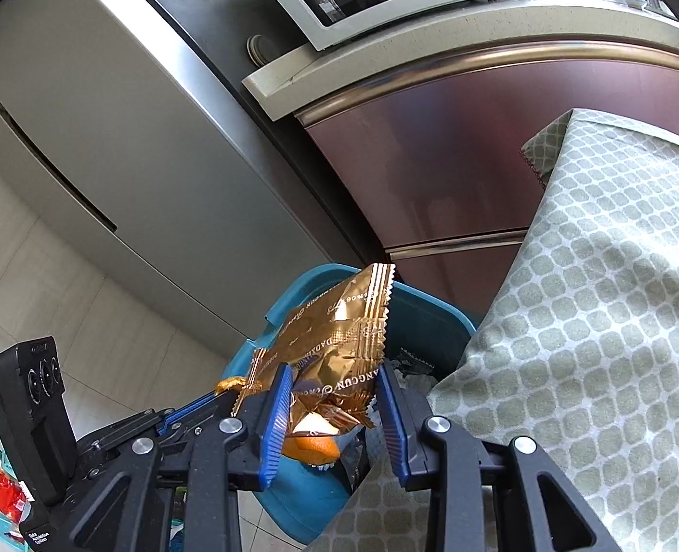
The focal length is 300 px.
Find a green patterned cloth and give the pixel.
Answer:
(594, 326)

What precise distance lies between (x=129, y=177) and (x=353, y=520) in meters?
0.59

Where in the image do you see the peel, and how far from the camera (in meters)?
(232,383), 0.169 meters

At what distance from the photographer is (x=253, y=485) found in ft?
0.19

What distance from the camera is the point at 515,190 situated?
39.3 centimetres

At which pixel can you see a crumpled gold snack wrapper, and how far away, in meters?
[334, 340], 0.111 meters

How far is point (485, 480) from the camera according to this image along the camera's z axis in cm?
5.8

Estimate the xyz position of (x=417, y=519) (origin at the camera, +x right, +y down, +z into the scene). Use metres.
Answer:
(0.028, 0.083, 0.074)

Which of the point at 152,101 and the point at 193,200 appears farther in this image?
the point at 193,200

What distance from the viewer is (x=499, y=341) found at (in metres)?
0.10

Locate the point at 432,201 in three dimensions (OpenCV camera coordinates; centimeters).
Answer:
(15.4, -12.6, 46.5)

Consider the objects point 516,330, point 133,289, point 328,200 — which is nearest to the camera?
point 516,330

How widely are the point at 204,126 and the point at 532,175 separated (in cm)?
47.1

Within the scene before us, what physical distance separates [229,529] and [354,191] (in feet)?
1.62

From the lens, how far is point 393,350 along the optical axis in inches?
11.49

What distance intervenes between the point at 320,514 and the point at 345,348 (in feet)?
0.53

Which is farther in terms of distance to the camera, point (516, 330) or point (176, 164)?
point (176, 164)

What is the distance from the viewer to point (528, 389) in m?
0.09

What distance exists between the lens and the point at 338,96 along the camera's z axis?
35.4cm

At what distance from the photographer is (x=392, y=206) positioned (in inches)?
19.61
